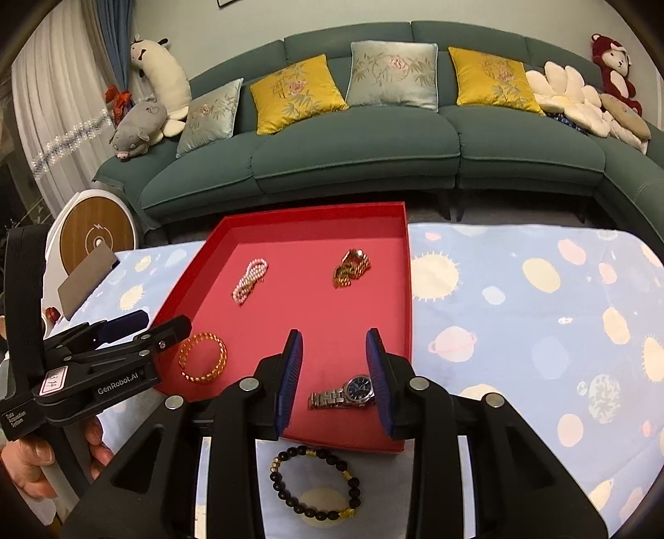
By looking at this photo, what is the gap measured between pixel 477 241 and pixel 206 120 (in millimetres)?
1350

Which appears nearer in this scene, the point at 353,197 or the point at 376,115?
the point at 376,115

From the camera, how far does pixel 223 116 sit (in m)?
1.035

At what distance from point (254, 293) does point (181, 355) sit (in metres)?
0.112

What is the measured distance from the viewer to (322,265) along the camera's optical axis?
0.290m

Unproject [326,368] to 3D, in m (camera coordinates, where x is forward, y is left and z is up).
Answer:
(0.201, 0.004, -0.083)

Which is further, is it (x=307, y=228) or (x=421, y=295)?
(x=307, y=228)

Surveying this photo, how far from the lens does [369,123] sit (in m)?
0.766

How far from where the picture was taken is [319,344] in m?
0.219

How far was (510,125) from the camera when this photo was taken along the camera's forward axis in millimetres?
611

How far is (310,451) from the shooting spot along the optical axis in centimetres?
14.7

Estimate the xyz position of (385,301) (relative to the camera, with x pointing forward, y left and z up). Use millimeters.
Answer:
(238, -51, -31)

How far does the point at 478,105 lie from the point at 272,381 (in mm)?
1194

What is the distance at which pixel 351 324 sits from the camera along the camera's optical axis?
0.227m

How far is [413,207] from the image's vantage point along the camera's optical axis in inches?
40.04

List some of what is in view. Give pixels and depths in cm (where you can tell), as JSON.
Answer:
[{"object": "red tray", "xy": [299, 302], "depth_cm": 26.0}, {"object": "gold watch", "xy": [352, 267], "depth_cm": 26.4}, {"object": "silver watch", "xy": [344, 393], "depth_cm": 16.8}, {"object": "cloth", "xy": [539, 331], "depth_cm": 17.0}, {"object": "gold bangle", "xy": [203, 363]}, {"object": "black bead bracelet", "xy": [315, 483]}]

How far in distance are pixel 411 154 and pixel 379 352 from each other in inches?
29.16

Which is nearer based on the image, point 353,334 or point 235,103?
point 353,334
